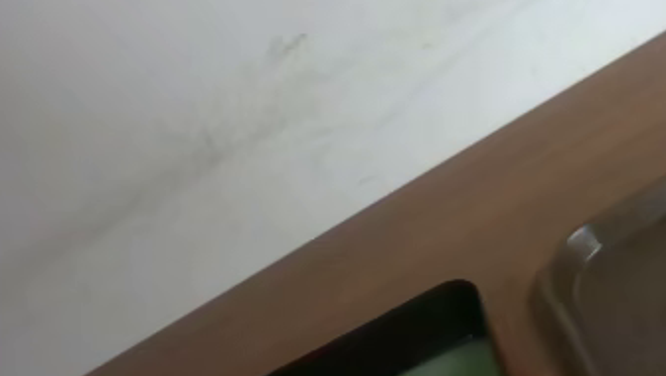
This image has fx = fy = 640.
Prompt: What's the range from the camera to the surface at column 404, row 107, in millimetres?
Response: 611 millimeters.

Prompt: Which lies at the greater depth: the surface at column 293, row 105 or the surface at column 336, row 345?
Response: The surface at column 293, row 105.

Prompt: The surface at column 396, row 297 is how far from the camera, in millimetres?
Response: 475 millimeters.

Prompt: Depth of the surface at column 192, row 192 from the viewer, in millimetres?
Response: 643 millimeters.

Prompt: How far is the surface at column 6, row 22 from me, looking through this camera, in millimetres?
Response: 589 millimeters.

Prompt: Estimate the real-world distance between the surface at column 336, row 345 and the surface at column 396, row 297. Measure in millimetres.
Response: 93 millimeters.

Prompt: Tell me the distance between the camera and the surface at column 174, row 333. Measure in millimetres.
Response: 674 millimeters.

